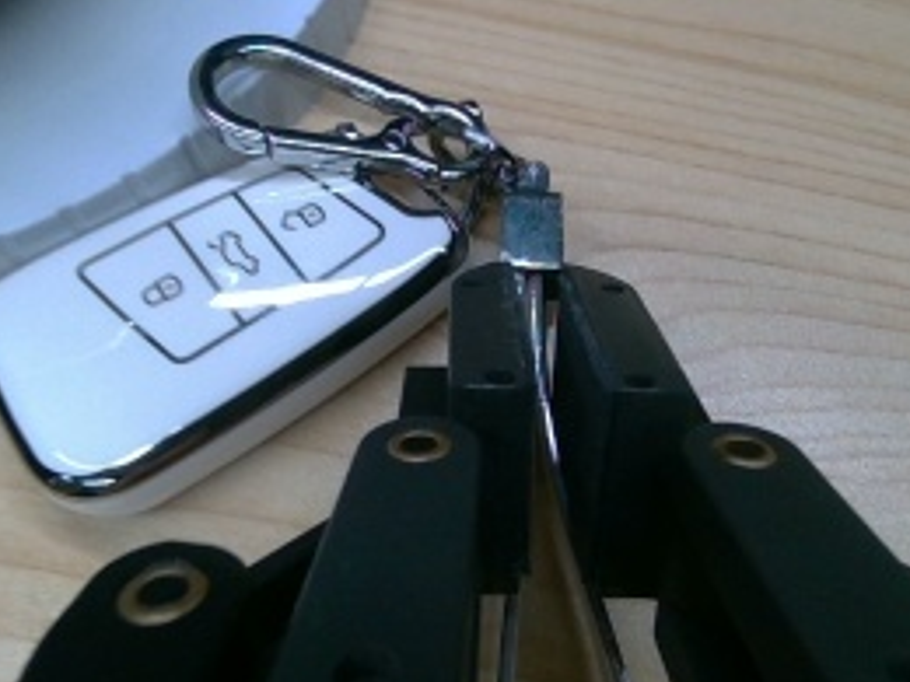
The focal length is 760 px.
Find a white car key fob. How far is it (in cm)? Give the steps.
Position in the image: (162, 341)
Edge pixels: (12, 424), (431, 214)
Span in the image = sqrt((431 - 12)^2 + (424 - 214)^2) = 469 px
Physical span ≈ 6.1 cm
Depth = focal length * physical span / span in the image = 760 * 6.1 / 469 = 9.9 cm
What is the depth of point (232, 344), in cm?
10.1
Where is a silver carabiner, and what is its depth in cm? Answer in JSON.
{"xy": [442, 120], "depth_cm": 11.2}
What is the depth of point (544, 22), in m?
0.148
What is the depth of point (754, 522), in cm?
6.1
